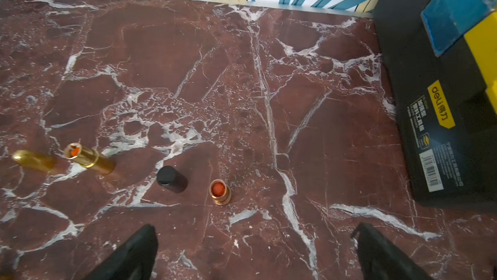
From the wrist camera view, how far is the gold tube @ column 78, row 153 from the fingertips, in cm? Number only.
21

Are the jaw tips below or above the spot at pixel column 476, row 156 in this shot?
below

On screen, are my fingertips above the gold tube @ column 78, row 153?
no

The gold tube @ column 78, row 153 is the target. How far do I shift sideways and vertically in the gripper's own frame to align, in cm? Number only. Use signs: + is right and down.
[-18, 4]

